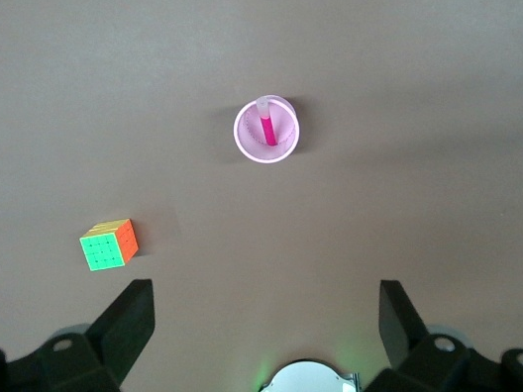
Q: Is moving up or moving down in the wrist cam view what aims the gripper at the marker located at (267, 129)? Tell me briefly.
A: Up, as the camera sees it.
Q: The marker located at (267, 129) — depth? Tell me briefly.
A: About 57.3 centimeters.
